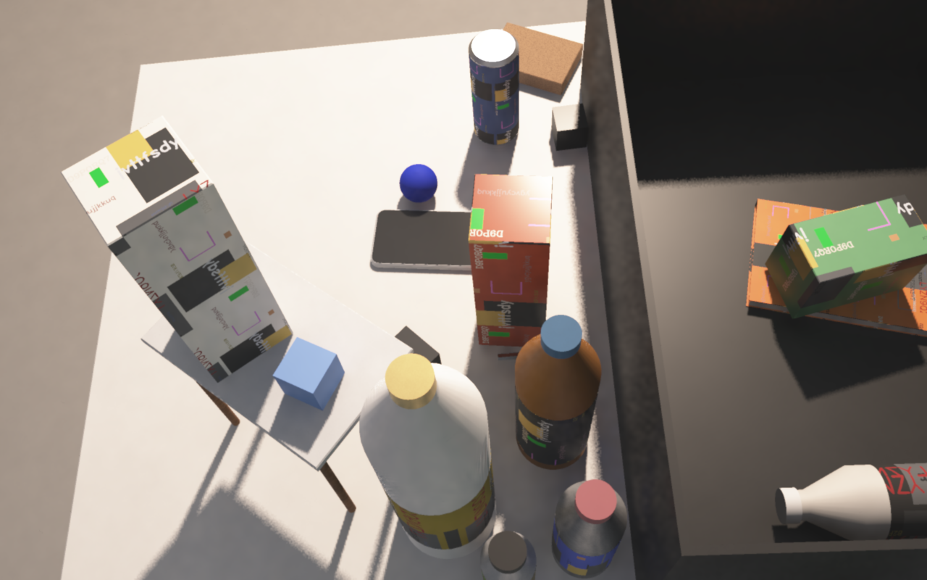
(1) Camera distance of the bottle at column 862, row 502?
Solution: About 693 mm.
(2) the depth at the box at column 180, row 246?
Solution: About 511 mm.
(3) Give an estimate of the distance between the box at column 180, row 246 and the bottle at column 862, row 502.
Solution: About 570 mm.
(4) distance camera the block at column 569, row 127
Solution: About 941 mm.
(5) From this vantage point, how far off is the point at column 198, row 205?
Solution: About 496 mm.
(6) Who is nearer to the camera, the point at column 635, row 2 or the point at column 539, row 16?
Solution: The point at column 635, row 2.
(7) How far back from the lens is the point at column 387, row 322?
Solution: About 875 mm.
